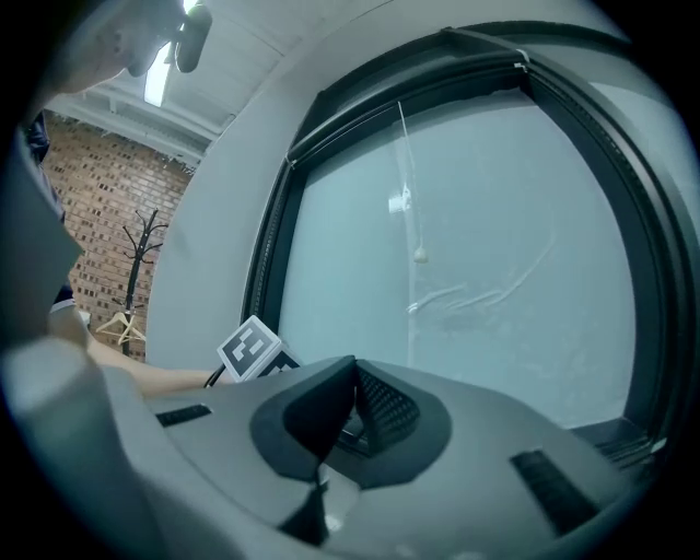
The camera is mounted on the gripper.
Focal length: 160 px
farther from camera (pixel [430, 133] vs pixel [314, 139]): pixel [314, 139]
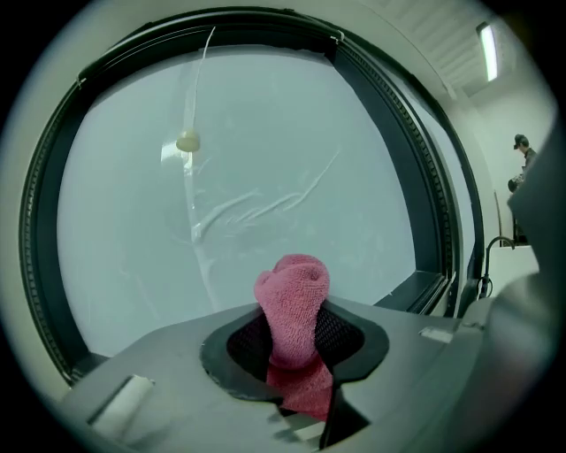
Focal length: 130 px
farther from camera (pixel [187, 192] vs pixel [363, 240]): pixel [363, 240]
